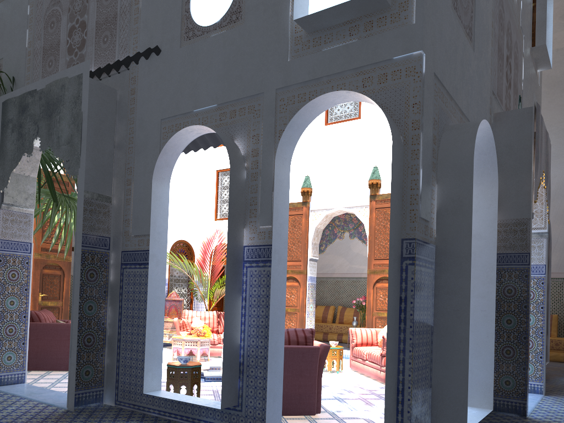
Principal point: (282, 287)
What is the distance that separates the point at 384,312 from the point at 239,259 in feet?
15.5

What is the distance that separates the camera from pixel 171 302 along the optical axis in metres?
8.40

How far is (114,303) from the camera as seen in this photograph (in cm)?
350

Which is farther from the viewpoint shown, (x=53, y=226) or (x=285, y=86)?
(x=53, y=226)

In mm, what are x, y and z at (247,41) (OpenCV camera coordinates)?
(-205, -1468, 2877)

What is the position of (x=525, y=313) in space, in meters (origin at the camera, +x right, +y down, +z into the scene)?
(1.81, 0.19, 3.58)

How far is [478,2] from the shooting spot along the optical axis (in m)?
3.20

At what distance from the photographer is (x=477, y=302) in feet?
9.83

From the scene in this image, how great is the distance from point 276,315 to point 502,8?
10.9 feet

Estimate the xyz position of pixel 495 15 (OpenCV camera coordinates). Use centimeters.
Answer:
(165, -210, 372)

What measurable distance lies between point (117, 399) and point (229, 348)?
3.91ft

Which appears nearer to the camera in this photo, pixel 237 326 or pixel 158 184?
pixel 237 326

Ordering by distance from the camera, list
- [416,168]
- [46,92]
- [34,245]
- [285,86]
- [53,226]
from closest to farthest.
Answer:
[416,168] → [285,86] → [46,92] → [53,226] → [34,245]

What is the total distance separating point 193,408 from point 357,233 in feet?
17.6

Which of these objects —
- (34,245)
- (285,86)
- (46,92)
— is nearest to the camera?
(285,86)

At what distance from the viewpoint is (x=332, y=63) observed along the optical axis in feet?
8.34

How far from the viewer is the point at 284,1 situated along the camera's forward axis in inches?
108

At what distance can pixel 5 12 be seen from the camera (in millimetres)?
4570

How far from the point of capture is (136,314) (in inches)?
132

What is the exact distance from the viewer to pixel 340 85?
252cm

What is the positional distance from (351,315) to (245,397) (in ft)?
23.5

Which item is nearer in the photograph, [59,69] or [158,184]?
[158,184]

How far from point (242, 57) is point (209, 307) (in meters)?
6.64
